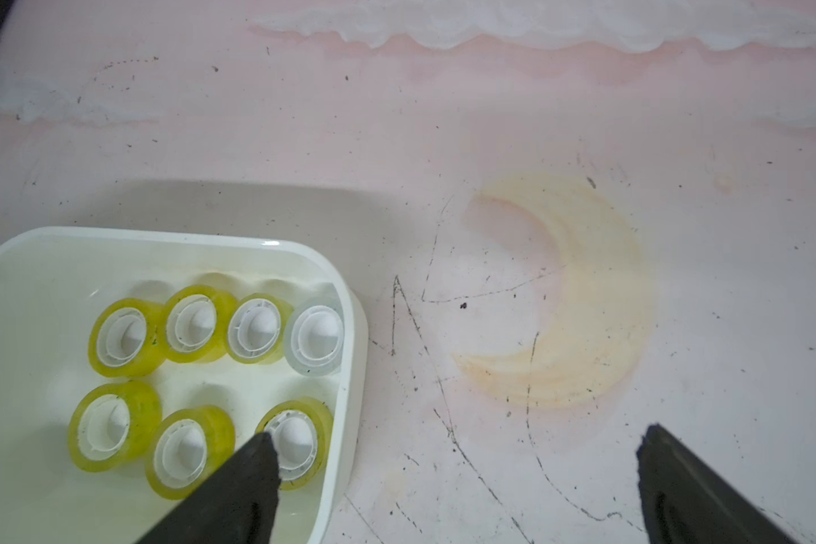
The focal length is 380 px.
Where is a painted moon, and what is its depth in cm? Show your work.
Location: (586, 351)
Edge pixels: (544, 406), (578, 178)
Span in pixels = sqrt((578 - 544)^2 + (406 - 178)^2) = 231 px
Actual span: about 14.8 cm
Depth = focal length * actual span / span in pixels = 380 * 14.8 / 231 = 24.3 cm
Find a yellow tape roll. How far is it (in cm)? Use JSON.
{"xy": [115, 417], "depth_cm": 26.5}
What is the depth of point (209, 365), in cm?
26.9
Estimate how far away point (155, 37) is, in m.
0.353
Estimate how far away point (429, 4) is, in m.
0.335
